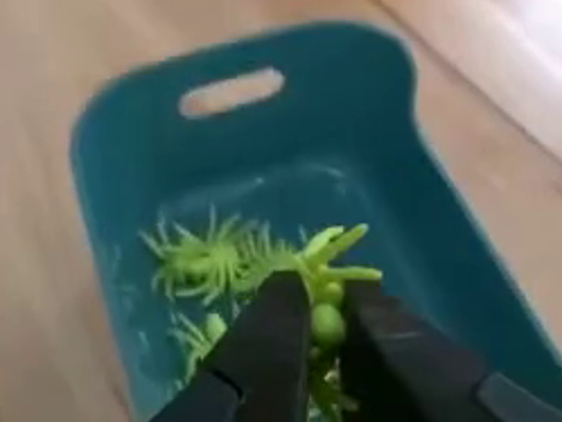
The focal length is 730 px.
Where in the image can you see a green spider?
[330,269]

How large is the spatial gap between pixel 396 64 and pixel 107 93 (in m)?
0.09

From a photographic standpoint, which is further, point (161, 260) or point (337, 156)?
point (337, 156)

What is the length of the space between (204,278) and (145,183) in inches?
1.41

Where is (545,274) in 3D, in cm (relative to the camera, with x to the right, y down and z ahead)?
(8.6, 2.1, 24.3)

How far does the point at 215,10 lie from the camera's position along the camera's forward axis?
12.28 inches

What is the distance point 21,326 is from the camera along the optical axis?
23.2 centimetres

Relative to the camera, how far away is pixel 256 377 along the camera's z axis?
7.4cm

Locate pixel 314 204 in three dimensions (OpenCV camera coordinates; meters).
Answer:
(0.011, -0.003, 0.249)

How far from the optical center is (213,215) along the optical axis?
0.25 m

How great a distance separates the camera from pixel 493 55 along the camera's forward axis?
0.976 ft

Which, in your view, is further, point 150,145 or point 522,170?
point 522,170

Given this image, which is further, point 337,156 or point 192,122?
point 337,156

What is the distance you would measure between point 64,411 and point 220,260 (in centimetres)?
6.4

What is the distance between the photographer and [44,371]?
22.4cm

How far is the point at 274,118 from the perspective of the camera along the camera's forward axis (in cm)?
24.1

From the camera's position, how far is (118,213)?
0.730ft

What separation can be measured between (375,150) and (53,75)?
13.5 centimetres
